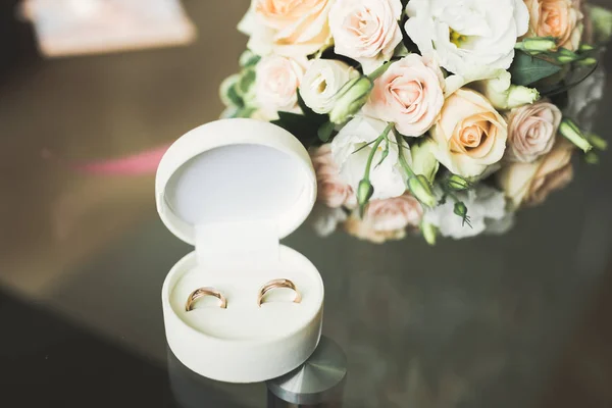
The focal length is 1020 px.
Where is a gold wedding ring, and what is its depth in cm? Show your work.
Position in the image: (277, 286)
Edges: (259, 291), (297, 289)
Apparent span = sqrt((297 - 259)^2 + (291 - 289)^2) = 38 px
Actual span ≈ 2.0 cm
Distance = focal length * actual span / apparent span = 1020 * 2.0 / 38 = 53.7 cm
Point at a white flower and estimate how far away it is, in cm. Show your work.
Position in the image: (359, 154)
Edges: (344, 126), (398, 196)
Apparent span = sqrt((398 - 344)^2 + (196 - 126)^2) = 88 px
Actual span ≈ 4.7 cm
Distance = focal length * actual span / apparent span = 1020 * 4.7 / 88 = 54.5 cm
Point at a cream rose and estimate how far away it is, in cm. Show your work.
Position in the image: (469, 134)
Edges: (467, 90), (469, 176)
Apparent span = sqrt((469 - 467)^2 + (176 - 90)^2) = 86 px
Actual span ≈ 4.6 cm
Distance = focal length * actual span / apparent span = 1020 * 4.6 / 86 = 54.6 cm
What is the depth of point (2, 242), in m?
0.652
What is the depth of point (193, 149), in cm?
52.1
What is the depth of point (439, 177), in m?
0.571
